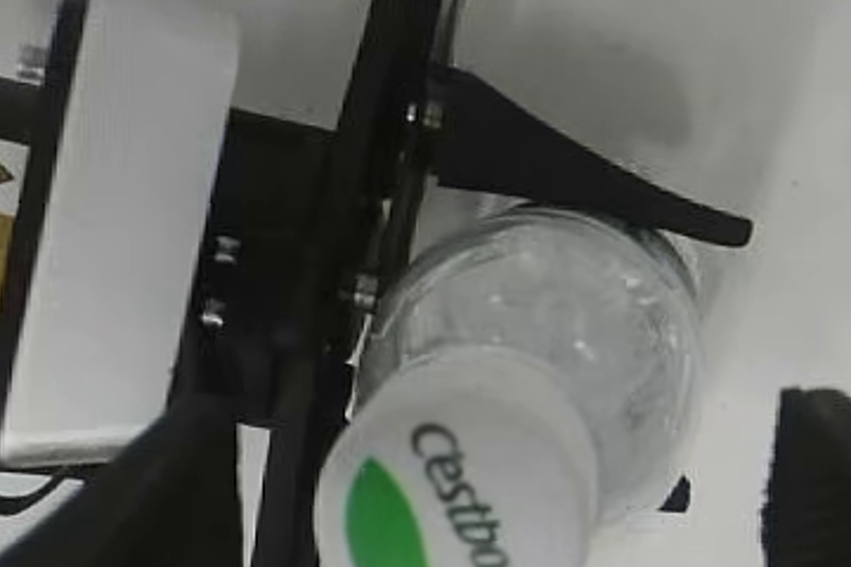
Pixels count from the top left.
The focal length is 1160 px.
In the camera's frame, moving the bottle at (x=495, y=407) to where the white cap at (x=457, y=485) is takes 0.004 meters to the left, 0.008 meters down and 0.001 meters back.
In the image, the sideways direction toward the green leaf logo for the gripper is left.
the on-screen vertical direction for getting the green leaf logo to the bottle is up
